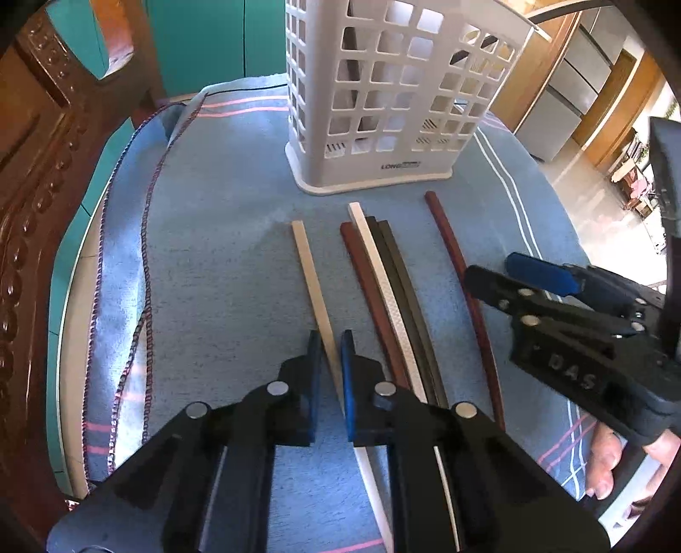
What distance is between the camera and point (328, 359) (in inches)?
4.85

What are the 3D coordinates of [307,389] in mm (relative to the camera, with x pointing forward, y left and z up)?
(82, 7, -39)

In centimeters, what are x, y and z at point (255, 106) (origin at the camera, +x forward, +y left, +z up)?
(19.3, 6.7, 15.0)

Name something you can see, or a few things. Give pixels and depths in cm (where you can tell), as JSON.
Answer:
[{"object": "carved wooden chair", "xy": [34, 170]}, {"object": "white slotted utensil basket", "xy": [395, 85], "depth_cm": 10.7}, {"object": "lone reddish chopstick", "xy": [459, 272], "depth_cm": 15.4}]

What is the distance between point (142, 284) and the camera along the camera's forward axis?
114mm

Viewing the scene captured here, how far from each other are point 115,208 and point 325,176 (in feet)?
0.499

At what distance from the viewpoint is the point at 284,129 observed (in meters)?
0.191

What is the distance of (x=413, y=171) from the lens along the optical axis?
0.595ft

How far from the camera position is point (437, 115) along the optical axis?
0.132m

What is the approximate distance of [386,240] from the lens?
0.514 ft

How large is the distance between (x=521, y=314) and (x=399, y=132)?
124mm

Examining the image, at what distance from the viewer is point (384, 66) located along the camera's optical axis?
0.095 m

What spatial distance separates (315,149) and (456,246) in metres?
0.110

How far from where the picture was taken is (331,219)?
161 millimetres

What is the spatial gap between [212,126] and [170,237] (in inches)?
4.37

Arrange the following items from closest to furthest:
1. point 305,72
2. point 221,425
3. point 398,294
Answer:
point 221,425
point 305,72
point 398,294

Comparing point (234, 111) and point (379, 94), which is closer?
point (379, 94)

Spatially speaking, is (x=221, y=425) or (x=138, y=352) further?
(x=138, y=352)
